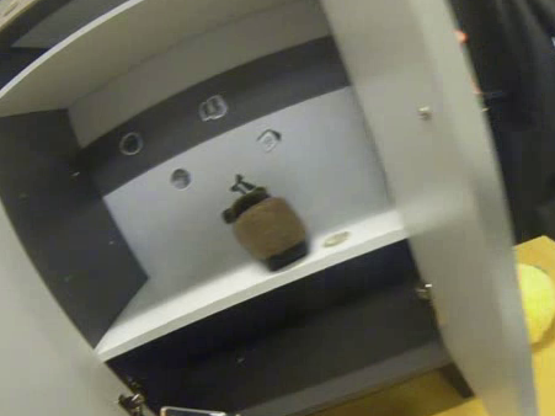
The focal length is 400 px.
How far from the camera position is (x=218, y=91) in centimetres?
69.0

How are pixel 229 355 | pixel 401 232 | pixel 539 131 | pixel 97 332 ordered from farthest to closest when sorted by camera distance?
pixel 539 131, pixel 229 355, pixel 97 332, pixel 401 232

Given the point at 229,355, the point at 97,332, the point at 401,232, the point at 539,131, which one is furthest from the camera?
the point at 539,131

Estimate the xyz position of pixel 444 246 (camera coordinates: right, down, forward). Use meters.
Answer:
(0.111, 0.028, 0.243)

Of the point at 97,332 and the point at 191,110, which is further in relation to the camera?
the point at 191,110

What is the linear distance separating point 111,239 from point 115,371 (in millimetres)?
290

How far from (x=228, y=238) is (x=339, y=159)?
0.257m

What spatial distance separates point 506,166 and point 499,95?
24.0cm

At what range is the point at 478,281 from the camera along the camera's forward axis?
0.616ft

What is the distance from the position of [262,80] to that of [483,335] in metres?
0.609

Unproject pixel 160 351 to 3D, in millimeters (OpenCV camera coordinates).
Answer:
(-224, 261, 637)

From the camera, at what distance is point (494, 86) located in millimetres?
929

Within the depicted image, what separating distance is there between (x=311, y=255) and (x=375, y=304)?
0.815 ft

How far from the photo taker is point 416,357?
1.480 ft

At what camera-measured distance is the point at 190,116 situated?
702mm

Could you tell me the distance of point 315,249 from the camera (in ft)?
1.572

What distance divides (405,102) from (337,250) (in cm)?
26.4

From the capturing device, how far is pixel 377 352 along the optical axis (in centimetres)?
50.2

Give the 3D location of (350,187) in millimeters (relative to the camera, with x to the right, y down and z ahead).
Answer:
(129, -42, 706)

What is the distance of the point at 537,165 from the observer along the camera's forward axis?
0.917 metres

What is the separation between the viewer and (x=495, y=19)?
35.44 inches

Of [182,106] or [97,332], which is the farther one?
[182,106]

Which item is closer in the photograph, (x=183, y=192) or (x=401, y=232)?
(x=401, y=232)
